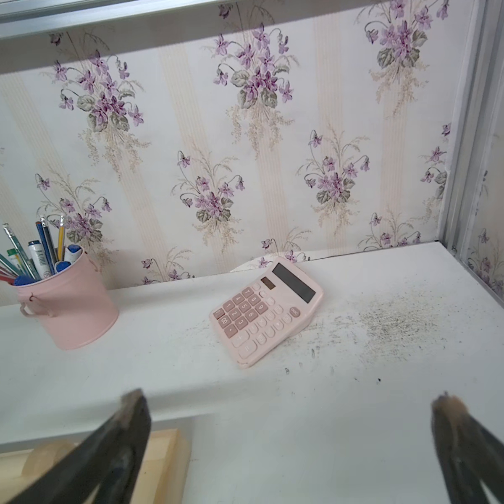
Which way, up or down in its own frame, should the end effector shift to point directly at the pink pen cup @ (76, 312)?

down

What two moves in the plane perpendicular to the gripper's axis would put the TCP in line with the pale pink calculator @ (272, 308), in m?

0.021 meters left and 0.163 meters down

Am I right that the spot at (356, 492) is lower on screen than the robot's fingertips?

yes

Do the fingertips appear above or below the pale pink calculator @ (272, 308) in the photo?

below

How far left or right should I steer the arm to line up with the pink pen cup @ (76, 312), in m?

0.300 meters left

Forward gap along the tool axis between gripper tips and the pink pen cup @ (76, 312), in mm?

259 millimeters

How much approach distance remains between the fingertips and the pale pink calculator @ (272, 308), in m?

0.265 meters

